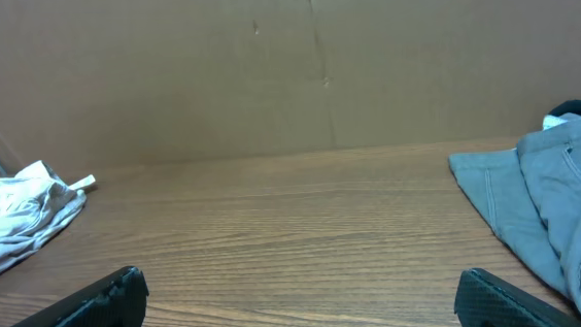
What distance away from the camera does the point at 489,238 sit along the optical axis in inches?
13.91

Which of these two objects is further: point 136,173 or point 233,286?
point 136,173

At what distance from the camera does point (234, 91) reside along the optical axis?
2.086ft

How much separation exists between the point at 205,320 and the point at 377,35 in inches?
18.49

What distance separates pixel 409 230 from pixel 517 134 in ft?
1.05

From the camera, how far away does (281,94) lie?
0.62 metres

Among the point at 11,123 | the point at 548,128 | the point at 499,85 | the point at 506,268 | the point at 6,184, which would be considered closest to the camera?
the point at 506,268

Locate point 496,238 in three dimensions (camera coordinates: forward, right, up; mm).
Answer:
(351, 222, -81)

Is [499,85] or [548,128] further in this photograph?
[499,85]

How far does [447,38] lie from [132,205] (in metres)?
0.60

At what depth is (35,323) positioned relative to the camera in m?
0.06

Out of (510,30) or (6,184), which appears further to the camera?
(6,184)

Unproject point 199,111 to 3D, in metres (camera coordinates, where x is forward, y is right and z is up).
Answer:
(0.676, -0.182, 0.103)

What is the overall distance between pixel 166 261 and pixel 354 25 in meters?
0.45

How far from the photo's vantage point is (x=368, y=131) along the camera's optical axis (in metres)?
0.61

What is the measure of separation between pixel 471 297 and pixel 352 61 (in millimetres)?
520

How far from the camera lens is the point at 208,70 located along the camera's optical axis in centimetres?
62.8

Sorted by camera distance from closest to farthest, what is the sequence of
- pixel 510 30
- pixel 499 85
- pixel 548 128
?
pixel 548 128 < pixel 510 30 < pixel 499 85

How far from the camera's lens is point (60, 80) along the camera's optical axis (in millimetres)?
716

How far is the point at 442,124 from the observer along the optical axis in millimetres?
576

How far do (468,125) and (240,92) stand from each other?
41.3 cm

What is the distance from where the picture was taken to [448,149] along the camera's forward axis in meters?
0.56

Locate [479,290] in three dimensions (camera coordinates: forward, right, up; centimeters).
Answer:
(8.3, 4.8, -3.2)
